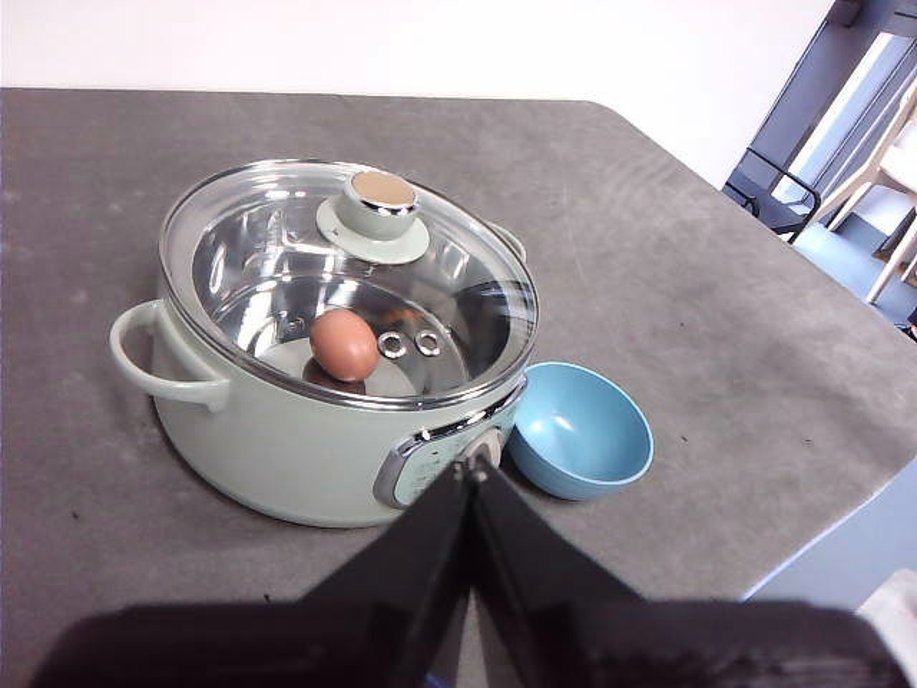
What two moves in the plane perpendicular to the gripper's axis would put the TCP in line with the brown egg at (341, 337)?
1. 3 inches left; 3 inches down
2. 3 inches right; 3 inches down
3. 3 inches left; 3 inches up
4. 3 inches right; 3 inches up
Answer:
1.
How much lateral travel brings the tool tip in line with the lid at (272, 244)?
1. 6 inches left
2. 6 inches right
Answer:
1.
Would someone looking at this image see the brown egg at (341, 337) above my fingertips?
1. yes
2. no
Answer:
1.
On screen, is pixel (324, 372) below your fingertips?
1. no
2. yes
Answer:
1.
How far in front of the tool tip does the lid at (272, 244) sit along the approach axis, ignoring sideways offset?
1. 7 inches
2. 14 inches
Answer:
2.
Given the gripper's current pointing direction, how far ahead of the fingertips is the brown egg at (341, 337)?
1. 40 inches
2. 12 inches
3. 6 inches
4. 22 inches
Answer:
2.
